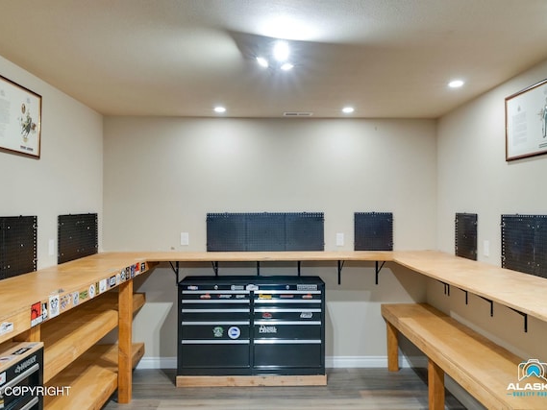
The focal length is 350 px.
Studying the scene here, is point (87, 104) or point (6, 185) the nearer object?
point (6, 185)

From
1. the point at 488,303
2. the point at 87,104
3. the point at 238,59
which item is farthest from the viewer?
the point at 87,104

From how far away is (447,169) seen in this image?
352cm

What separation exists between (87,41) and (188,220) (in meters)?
2.01

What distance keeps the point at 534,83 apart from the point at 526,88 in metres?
0.07

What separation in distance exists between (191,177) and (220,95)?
3.44ft

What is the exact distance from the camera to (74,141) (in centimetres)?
314

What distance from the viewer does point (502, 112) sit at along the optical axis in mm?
2666

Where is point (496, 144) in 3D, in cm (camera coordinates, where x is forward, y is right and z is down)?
(274, 174, -47)

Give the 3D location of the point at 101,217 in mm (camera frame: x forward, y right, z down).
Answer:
(3638, -1786, 129)

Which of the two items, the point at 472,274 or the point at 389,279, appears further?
the point at 389,279

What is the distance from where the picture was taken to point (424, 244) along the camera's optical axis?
373cm

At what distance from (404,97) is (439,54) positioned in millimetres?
857

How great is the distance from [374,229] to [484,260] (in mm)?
1079

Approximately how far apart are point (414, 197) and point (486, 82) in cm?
140

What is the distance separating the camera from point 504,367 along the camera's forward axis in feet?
7.00

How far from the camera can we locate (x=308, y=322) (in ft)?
10.8

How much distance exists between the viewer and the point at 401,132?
12.3 ft

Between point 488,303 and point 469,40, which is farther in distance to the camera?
point 488,303

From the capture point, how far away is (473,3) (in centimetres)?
162

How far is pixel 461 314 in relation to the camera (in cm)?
309

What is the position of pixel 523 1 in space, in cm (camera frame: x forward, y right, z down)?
(161, 114, -93)

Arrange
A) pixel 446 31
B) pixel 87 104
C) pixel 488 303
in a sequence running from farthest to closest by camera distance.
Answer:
pixel 87 104 > pixel 488 303 > pixel 446 31
